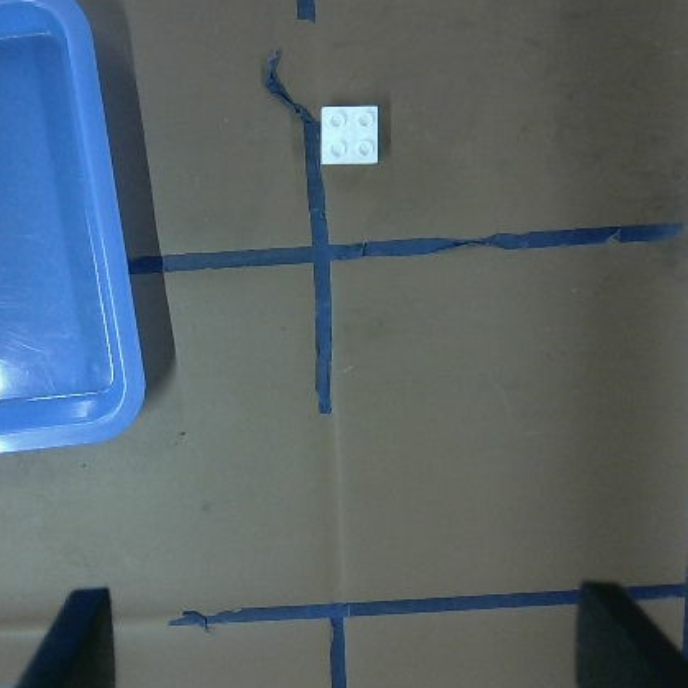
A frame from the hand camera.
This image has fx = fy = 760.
Quick one: is the gripper right or left of the white block seen at (348, 125) in the frame?
1: right 2: left
Answer: 2
After a forward step of 150 mm, would the gripper's fingertips sit beyond the white block seen at (348, 125)?
1: No 2: Yes
Answer: 1
In which vertical direction, as seen in the image, should the gripper move to get closer to the white block seen at (348, 125)?
1: up 2: down
Answer: 1
